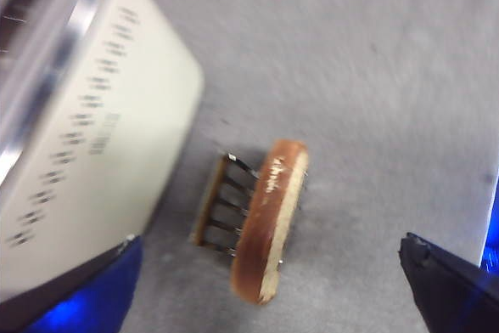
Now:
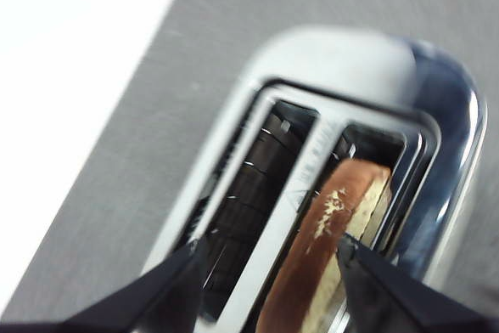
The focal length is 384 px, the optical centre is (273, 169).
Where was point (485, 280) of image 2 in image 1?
[218, 152]
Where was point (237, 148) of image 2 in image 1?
out of view
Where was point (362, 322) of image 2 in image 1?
on the gripper
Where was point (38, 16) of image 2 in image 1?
out of view
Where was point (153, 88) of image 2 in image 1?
out of view
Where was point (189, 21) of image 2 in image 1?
out of view
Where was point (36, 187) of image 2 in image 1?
out of view
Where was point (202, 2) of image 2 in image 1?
out of view
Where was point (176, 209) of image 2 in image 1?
out of view
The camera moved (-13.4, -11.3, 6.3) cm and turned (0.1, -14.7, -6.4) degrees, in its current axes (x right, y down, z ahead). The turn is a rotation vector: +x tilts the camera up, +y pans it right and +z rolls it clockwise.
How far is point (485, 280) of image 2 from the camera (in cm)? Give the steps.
Match in image 1: (218, 152)
Lens distortion: small
Without the rotation = (218, 152) rotated by (-0.1, 14.7, 6.4) degrees = (319, 152)
Disparity in x = 319 - 485 = -166 px
Pixels from centre = 319 - 273 = 46 px
Depth = (focal length × move right - pixels from centre × move ahead) / disparity = (384 × (-13.4) - 46 × 6.3) / (-166) = (-5145.6 - 289.8) / (-166) = -5435.4 / (-166) = 32.7 cm
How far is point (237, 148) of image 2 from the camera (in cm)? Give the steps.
Match in image 1: out of view, so can't triangulate
Depth by eye ≈ 26.2 cm
